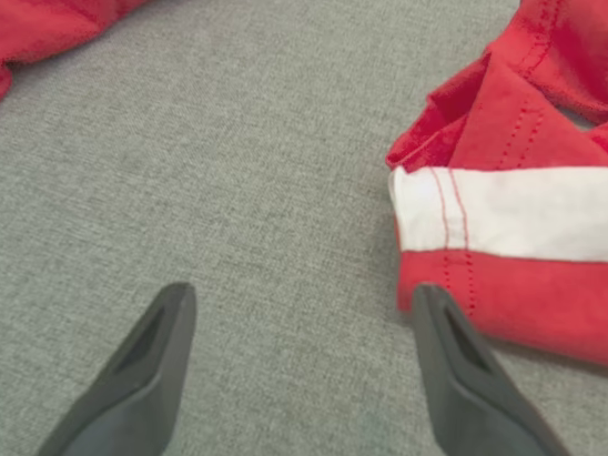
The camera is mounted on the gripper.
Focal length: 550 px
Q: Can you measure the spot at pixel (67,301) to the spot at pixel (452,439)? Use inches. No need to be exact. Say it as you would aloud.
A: four inches
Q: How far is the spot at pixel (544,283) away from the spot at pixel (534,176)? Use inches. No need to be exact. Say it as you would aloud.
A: one inch
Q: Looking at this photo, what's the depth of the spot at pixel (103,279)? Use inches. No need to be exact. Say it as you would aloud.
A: six inches
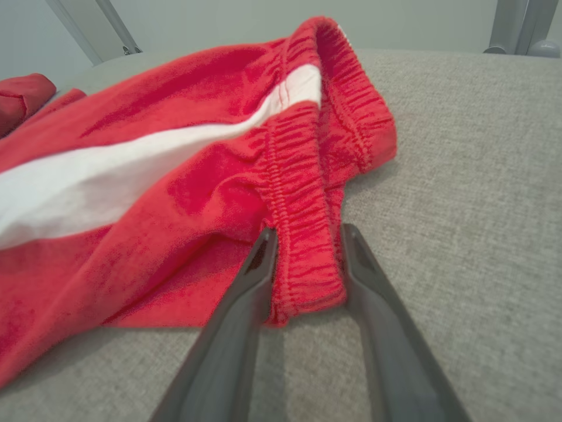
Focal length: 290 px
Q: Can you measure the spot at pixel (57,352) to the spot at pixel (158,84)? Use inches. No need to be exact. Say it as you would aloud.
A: four inches
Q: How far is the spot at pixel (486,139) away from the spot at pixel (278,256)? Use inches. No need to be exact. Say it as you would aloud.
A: four inches
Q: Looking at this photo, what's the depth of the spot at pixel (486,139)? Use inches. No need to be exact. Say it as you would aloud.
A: five inches
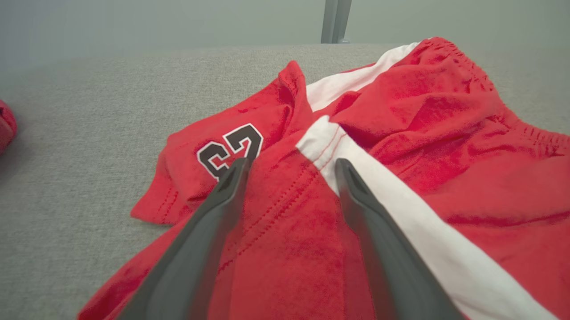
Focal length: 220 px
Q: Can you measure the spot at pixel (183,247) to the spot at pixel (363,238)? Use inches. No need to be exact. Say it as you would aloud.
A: two inches
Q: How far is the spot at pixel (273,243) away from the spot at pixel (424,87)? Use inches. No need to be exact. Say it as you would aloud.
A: six inches
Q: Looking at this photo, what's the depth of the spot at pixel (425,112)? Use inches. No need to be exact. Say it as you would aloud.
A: five inches
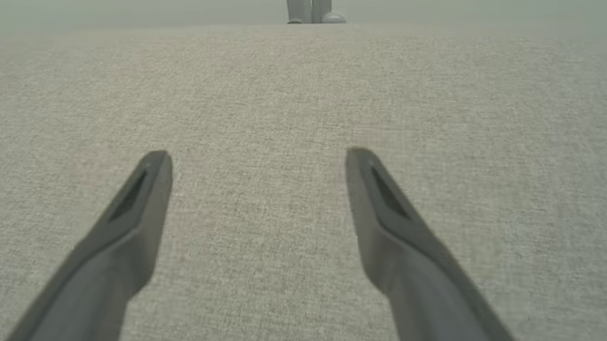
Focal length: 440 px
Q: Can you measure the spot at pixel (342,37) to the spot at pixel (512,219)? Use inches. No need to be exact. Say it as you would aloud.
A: nine inches
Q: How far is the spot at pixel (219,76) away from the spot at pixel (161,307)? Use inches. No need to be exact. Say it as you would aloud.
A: seven inches
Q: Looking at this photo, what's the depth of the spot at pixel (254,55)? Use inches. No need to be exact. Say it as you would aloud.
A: fourteen inches
